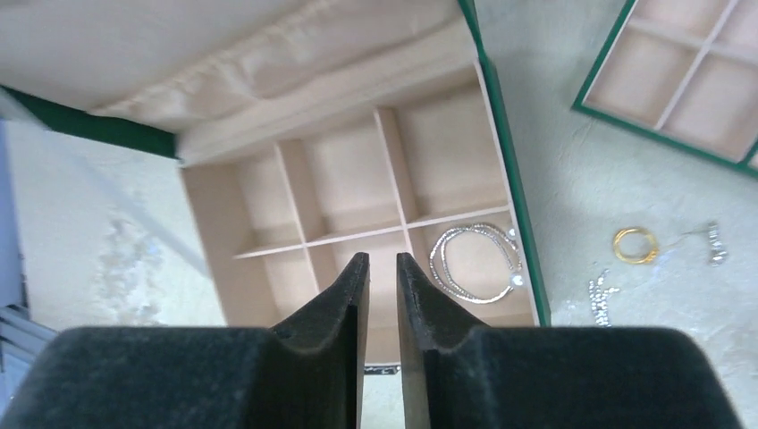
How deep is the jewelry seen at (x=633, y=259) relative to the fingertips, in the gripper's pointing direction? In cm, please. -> around 5 cm
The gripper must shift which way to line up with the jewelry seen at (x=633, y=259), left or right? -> right
